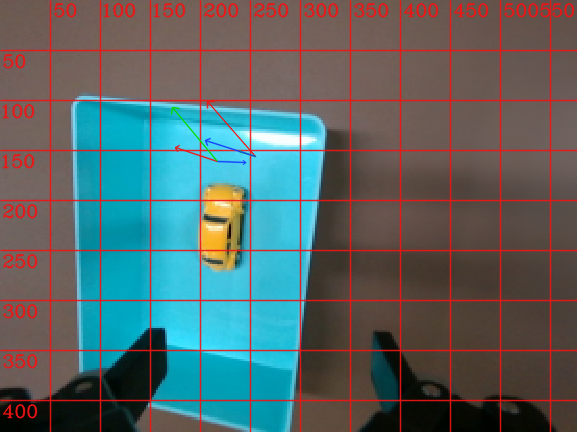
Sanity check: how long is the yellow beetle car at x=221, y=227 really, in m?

Somewhere around 0.104 m.

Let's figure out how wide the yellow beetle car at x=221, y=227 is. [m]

I'd estimate 0.048 m.

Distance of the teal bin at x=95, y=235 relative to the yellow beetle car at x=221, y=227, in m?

It comes to 0.139 m.

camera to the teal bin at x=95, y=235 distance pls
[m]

0.381 m.

